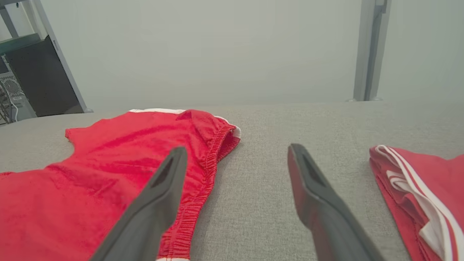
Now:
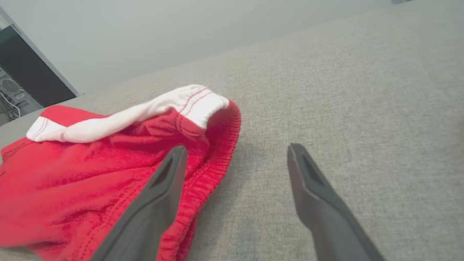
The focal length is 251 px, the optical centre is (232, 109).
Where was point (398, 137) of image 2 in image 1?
[332, 166]
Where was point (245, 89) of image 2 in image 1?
[252, 130]
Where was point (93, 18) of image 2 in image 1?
[124, 53]
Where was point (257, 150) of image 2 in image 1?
[257, 163]
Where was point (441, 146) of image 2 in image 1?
[350, 172]
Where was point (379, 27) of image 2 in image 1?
[334, 112]
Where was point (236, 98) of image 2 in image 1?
[245, 134]
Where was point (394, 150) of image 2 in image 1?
[329, 171]
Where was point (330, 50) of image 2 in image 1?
[304, 119]
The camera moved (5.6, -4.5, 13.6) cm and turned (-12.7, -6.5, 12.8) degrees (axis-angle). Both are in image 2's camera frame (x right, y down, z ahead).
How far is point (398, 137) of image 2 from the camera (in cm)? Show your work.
Match in image 1: (332, 166)
Lens distortion: small
With the camera's turn undone = (332, 166) rotated by (12.7, 6.5, -12.8) degrees = (369, 84)
Disparity in y = 84 - 137 = -53 px
Pixels from centre = 84 - 109 = -25 px
Depth = (focal length · move down - pixels from centre · move ahead) / disparity = (251 · (-4.5) - (-25) · 13.6) / (-53) = (-1129.5 - (-340)) / (-53) = -789.5 / (-53) = 14.9 cm
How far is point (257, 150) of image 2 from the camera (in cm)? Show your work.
Match in image 1: (257, 163)
Lens distortion: small
With the camera's turn undone = (257, 163) rotated by (12.7, 6.5, -12.8) degrees = (291, 97)
Disparity in y = 97 - 150 = -53 px
Pixels from centre = 97 - 109 = -12 px
Depth = (focal length · move down - pixels from centre · move ahead) / disparity = (251 · (-4.5) - (-12) · 13.6) / (-53) = (-1129.5 - (-163.2)) / (-53) = -966.3 / (-53) = 18.2 cm
